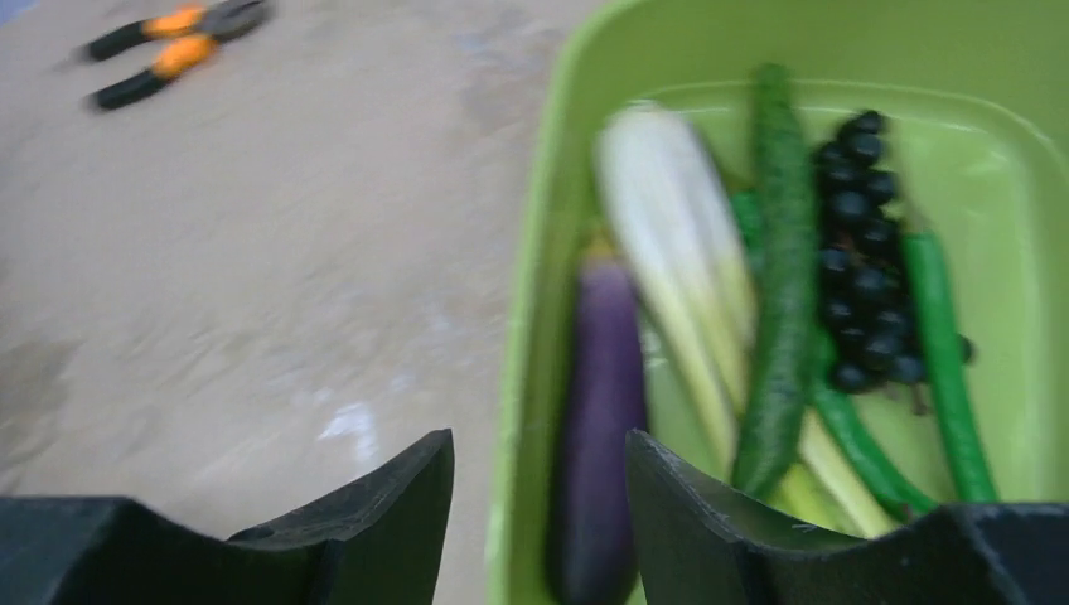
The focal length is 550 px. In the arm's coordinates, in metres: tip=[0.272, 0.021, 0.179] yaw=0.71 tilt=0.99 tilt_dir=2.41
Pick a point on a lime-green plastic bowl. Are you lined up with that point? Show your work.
Lime-green plastic bowl: pixel (952, 63)
Where the gripper would land if lowered straight down: (582, 444)
Gap right in the image ≈ 0.192 m
Gap up in the image ≈ 0.185 m
Image right, in the arm's axes = (cos(yaw), sin(yaw)) = (cos(0.71), sin(0.71)) = (0.758, 0.652)
Image up, in the arm's axes = (-sin(yaw), cos(yaw)) = (-0.652, 0.758)
Move = gap right × image right + gap up × image up = 0.192 × (0.758, 0.652) + 0.185 × (-0.652, 0.758) = (0.025, 0.265) m
Goal = tip + move = (0.272, 0.021) + (0.025, 0.265) = (0.297, 0.286) m
Length of the move = √(0.025² + 0.265²) = 0.266 m
Lined up (within 0.02 m)? 0.266 ≥ 0.02, so no
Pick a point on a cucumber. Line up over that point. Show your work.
Cucumber: pixel (767, 454)
Where the gripper would land if lowered straight down: (582, 444)
Gap right in the image ≈ 0.080 m
Gap up in the image ≈ -0.005 m
Image right, in the arm's axes = (cos(yaw), sin(yaw)) = (cos(0.71), sin(0.71)) = (0.758, 0.652)
Image up, in the arm's axes = (-sin(yaw), cos(yaw)) = (-0.652, 0.758)
Move = gap right × image right + gap up × image up = 0.080 × (0.758, 0.652) + (-0.005) × (-0.652, 0.758) = (0.064, 0.048) m
Goal = tip + move = (0.272, 0.021) + (0.064, 0.048) = (0.336, 0.069) m
Length of the move = √(0.064² + 0.048²) = 0.080 m
Lined up already (within 0.02 m)? 0.080 ≥ 0.02, so no
